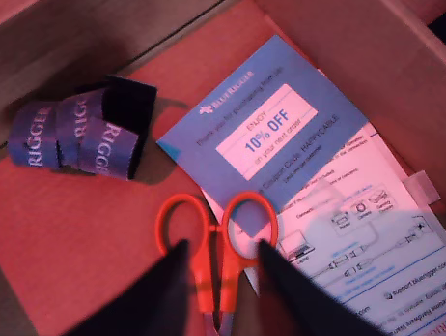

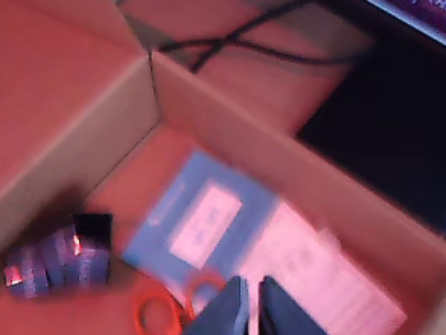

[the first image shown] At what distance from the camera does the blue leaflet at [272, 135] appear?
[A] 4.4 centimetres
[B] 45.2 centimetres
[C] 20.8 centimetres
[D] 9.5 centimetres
[C]

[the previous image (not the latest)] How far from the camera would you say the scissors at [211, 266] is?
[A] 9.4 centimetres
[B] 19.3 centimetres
[B]

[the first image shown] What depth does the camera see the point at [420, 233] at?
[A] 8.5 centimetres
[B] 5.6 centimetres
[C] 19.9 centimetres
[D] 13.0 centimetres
[C]

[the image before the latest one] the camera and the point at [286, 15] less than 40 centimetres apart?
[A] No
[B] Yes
[B]

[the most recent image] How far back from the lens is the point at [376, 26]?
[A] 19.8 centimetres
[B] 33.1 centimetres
[B]

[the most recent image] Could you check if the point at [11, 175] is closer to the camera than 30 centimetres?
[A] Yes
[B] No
[B]

